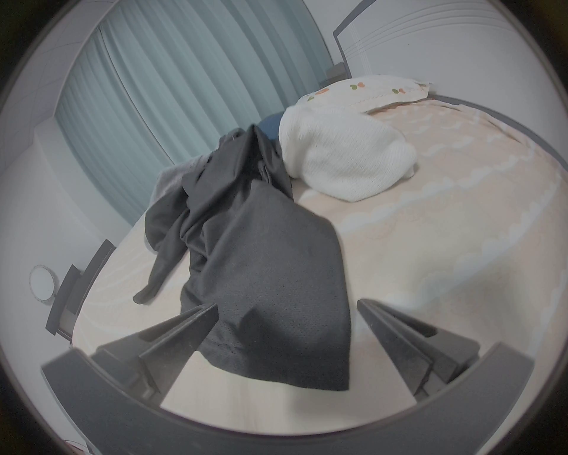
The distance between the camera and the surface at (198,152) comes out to 126.1 centimetres.
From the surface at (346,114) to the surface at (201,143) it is 150.0 centimetres.
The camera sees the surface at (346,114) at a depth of 14.0 centimetres.
